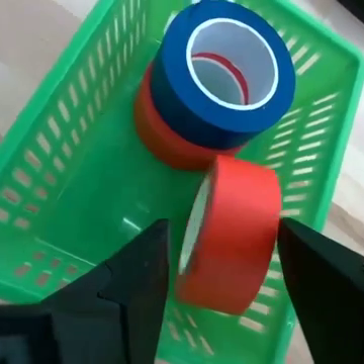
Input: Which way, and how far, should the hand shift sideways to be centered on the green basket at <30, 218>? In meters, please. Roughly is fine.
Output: Left: 0.08 m.
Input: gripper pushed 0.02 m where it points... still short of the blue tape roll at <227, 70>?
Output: Yes.
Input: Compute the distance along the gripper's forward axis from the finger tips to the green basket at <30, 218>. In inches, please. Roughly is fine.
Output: 1 in.
